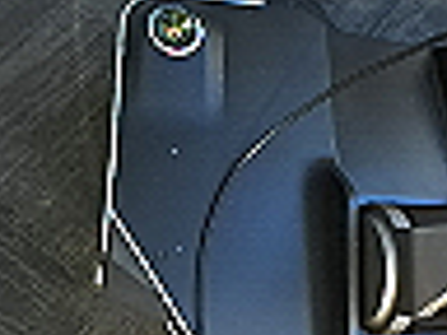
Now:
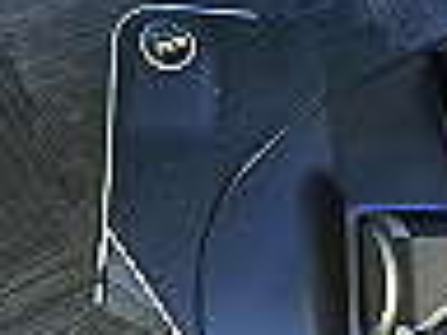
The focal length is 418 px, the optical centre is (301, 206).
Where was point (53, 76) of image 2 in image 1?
[10, 172]
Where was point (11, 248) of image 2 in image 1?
out of view
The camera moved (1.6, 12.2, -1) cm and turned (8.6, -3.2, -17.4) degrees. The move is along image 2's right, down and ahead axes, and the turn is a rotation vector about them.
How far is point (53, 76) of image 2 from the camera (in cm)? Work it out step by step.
Same point in image 1: (10, 172)
Lens distortion: small
With the camera's turn undone = (10, 172) rotated by (-8.6, 3.2, 17.4) degrees = (60, 156)
Disparity in y = 156 - 76 = 80 px
Pixels from centre = 156 - 206 = -50 px
Depth = (focal length × move down - pixels from centre × move ahead) / disparity = (418 × 12.2 - (-50) × (-1)) / 80 = (5099.6 - 50) / 80 = 5049.6 / 80 = 63.1 cm
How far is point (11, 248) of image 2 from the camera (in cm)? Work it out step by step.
Same point in image 1: out of view, so can't triangulate
Estimated depth ≈ 60.0 cm
